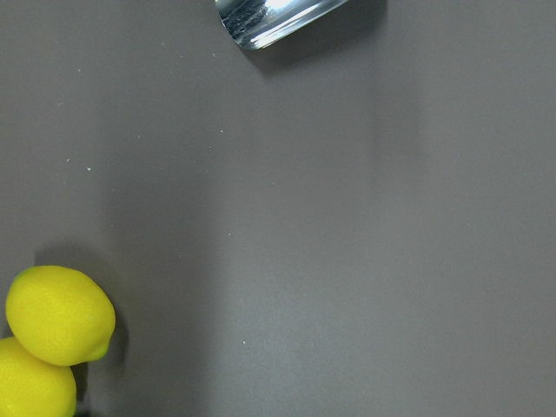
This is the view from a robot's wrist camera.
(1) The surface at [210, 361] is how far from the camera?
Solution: Approximately 34.8 centimetres.
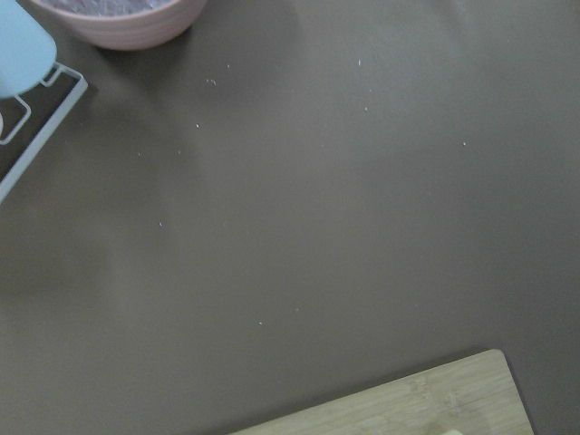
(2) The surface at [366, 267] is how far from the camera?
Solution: Approximately 40.9 centimetres.
